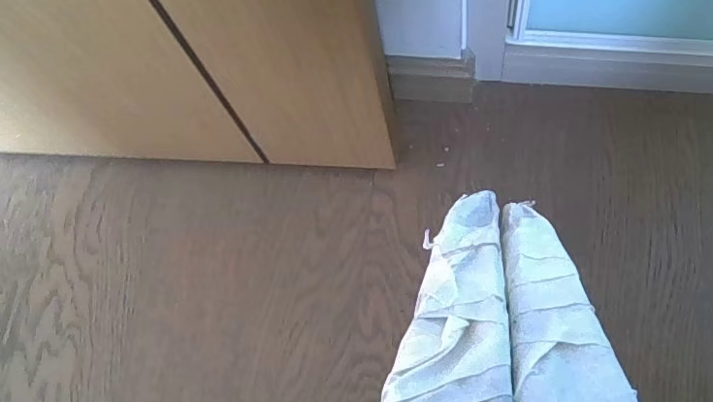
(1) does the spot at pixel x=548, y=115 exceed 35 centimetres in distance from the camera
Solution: Yep.
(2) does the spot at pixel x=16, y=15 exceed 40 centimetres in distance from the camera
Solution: Yep.
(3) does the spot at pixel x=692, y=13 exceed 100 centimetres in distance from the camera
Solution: Nope.
